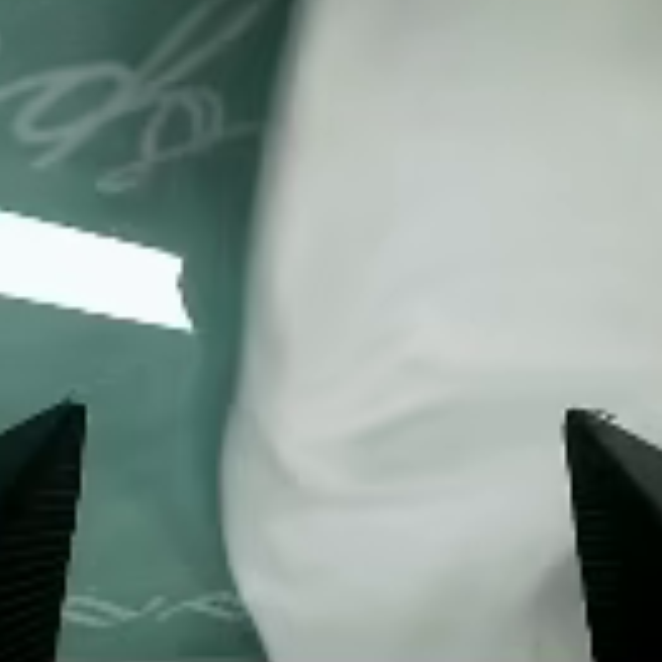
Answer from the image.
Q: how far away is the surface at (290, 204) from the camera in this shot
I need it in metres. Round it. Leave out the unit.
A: 0.20
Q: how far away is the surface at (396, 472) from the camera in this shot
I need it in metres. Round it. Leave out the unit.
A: 0.27
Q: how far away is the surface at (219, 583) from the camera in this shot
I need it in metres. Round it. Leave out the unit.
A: 0.27
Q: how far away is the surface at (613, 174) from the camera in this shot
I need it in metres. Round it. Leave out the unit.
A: 0.24
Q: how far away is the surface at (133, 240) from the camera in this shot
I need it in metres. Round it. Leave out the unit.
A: 0.19
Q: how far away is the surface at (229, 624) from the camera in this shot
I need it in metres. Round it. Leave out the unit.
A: 0.28
